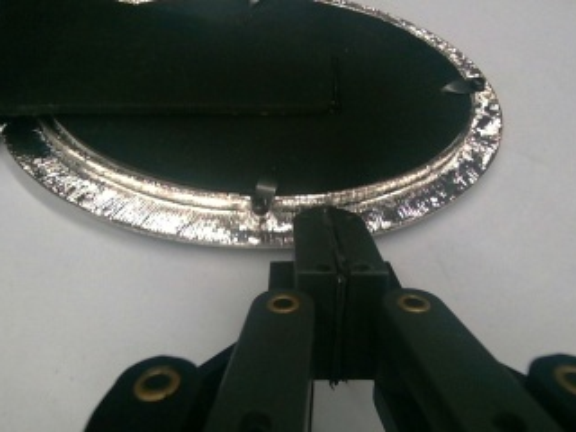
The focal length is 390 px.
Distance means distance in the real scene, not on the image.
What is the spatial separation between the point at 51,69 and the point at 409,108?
11.3 centimetres

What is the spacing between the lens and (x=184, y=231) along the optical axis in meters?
0.093

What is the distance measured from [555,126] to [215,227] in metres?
0.138

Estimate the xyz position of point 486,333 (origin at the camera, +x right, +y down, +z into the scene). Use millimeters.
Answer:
(54, 32, 106)

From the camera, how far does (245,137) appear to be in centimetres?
11.1

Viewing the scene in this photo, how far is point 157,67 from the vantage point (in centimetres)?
12.8

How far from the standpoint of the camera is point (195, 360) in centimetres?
9.8

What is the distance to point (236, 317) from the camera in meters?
0.104

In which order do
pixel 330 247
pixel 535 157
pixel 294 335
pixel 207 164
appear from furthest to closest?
pixel 535 157
pixel 207 164
pixel 330 247
pixel 294 335

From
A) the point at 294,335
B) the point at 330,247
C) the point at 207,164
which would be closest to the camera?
the point at 294,335

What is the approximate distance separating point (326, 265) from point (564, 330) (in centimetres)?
8.1

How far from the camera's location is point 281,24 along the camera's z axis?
160 millimetres

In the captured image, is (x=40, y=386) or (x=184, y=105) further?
(x=184, y=105)

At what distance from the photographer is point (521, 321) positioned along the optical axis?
109 mm

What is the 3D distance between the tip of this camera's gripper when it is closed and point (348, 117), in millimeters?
40

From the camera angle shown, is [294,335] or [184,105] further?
[184,105]

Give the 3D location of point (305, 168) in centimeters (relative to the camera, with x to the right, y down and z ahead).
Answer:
(0.5, -1.3, 10.4)

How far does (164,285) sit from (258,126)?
0.052 metres

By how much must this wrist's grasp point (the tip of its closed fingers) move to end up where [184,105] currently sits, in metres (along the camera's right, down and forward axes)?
(-0.040, -0.039, 0.002)

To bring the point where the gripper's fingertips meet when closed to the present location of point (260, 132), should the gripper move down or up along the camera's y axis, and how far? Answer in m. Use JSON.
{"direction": "up", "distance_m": 0.031}

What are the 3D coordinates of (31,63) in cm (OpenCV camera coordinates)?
(-7.9, -4.7, 12.0)

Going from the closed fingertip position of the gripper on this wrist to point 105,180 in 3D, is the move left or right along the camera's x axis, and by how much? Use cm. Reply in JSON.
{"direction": "left", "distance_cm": 5.5}

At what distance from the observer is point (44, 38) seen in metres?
0.133

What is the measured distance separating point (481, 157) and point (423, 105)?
2.6cm

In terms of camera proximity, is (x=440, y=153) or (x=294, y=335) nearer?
(x=294, y=335)

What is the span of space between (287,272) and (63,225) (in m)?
0.072

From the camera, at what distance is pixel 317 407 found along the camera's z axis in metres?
0.090
